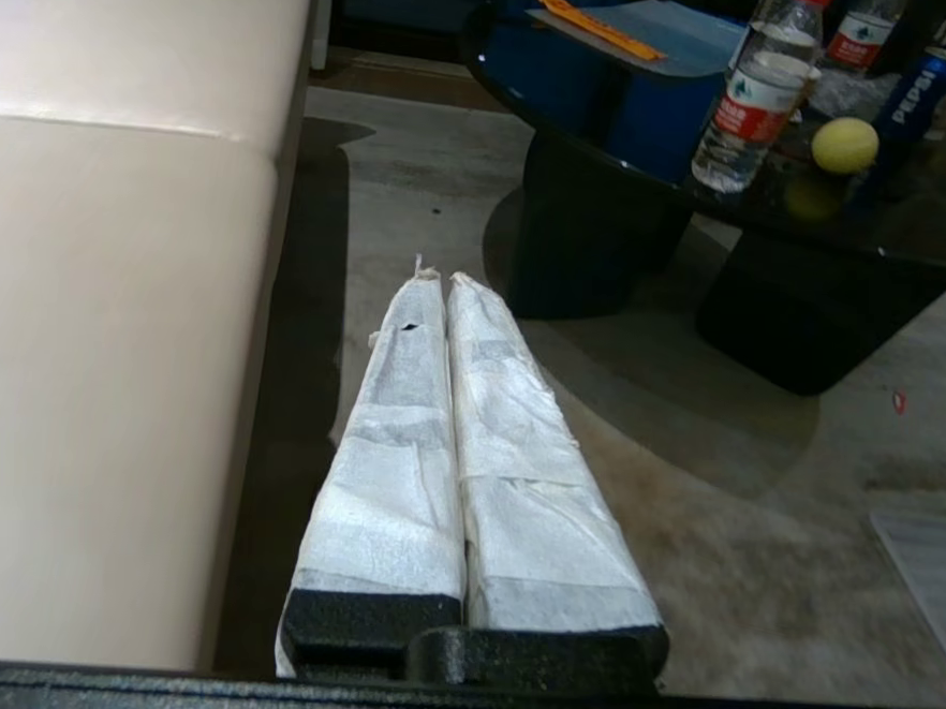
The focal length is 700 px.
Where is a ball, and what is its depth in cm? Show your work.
Location: (846, 145)
Opposite edges: (845, 117), (845, 175)
Apparent span = 175 − 117 = 58 px
Physical span ≈ 6.8 cm
Depth = focal length × physical span / apparent span = 700 × 6.8 / 58 = 82.1 cm
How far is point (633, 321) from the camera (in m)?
1.30
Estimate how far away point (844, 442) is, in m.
1.13
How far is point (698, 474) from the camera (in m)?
1.03
